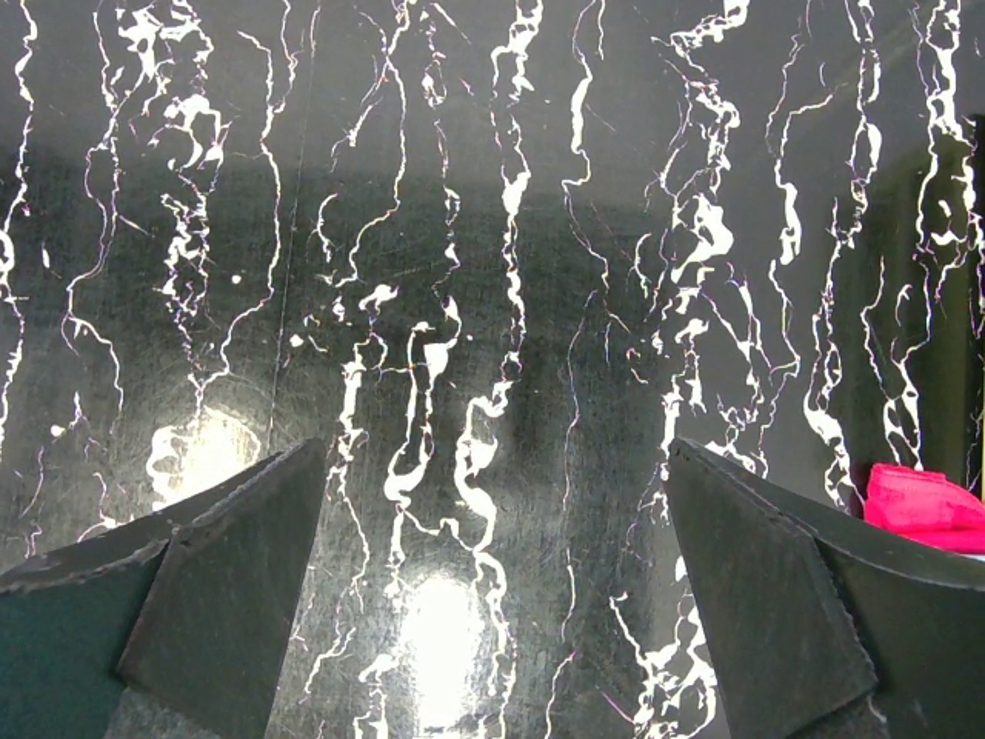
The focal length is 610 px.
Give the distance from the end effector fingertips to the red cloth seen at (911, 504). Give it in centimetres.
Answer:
Something like 33.0 cm.
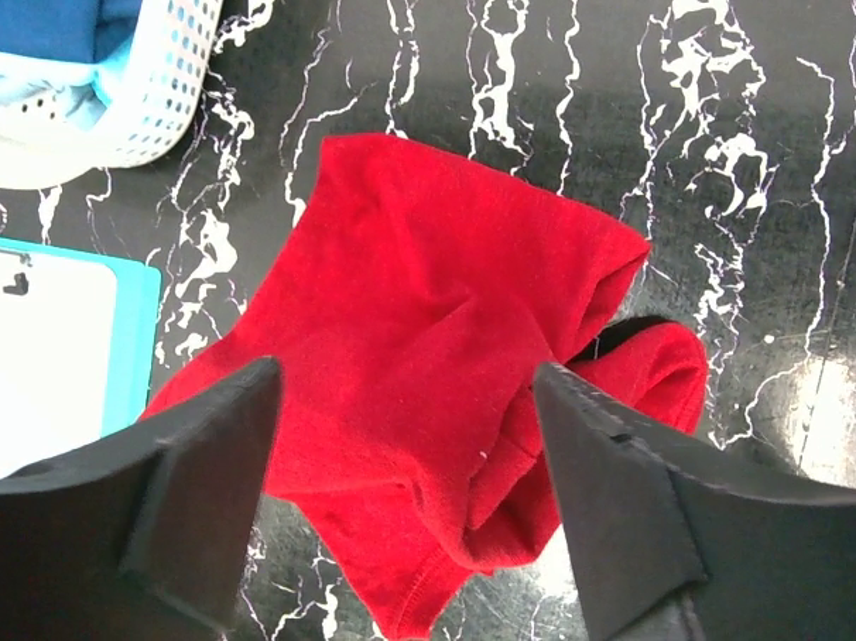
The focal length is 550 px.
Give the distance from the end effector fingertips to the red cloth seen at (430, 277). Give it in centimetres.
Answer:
Something like 11.0 cm.
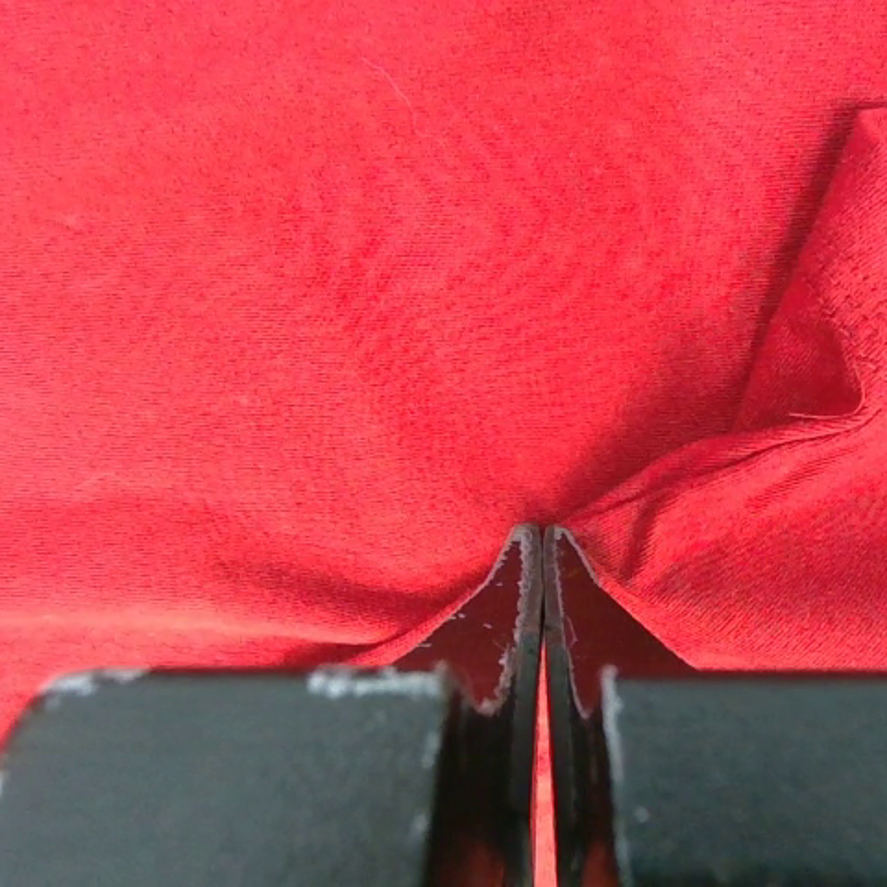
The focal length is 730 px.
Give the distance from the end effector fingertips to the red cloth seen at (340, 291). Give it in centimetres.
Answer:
Something like 6.3 cm.
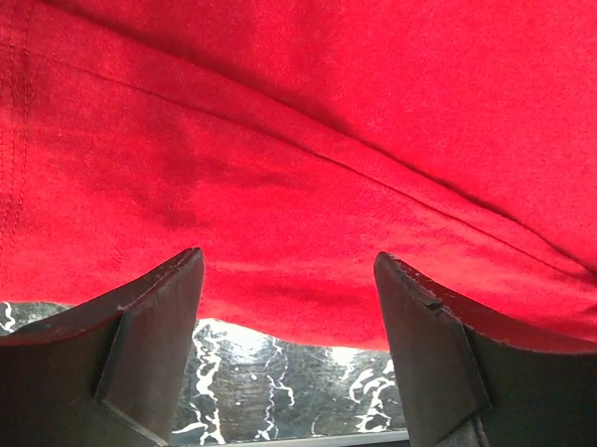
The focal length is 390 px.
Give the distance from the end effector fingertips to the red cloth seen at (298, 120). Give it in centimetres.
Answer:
Something like 5.4 cm.
